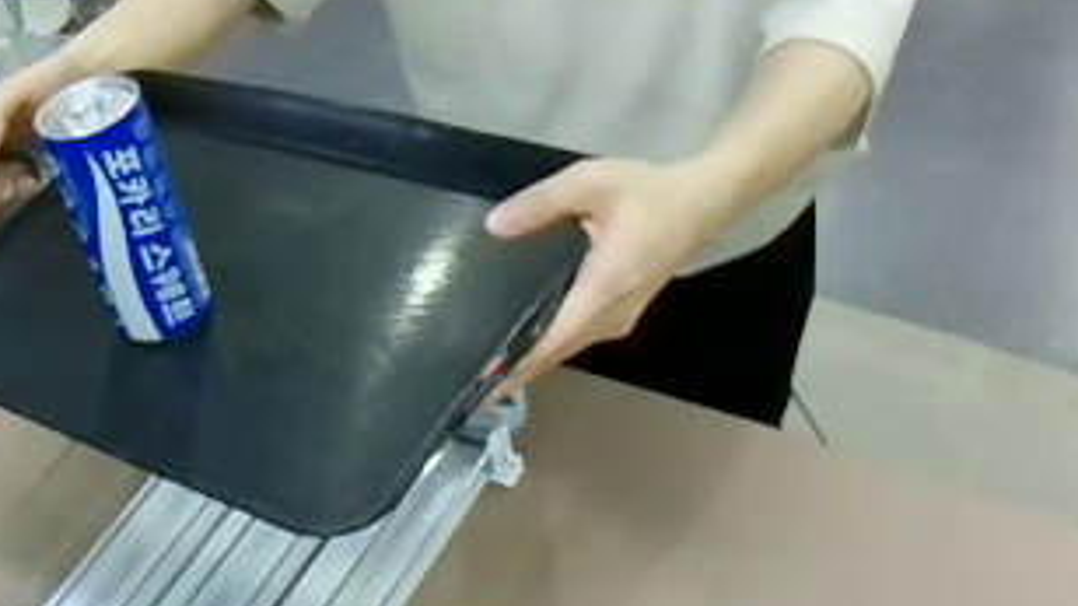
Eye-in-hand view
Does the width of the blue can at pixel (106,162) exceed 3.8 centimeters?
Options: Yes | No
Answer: Yes
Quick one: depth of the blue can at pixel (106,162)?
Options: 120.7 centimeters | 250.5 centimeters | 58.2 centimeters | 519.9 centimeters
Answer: 58.2 centimeters
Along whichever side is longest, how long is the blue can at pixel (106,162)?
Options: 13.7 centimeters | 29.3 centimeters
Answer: 13.7 centimeters
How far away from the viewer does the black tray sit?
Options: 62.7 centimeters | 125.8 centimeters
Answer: 62.7 centimeters
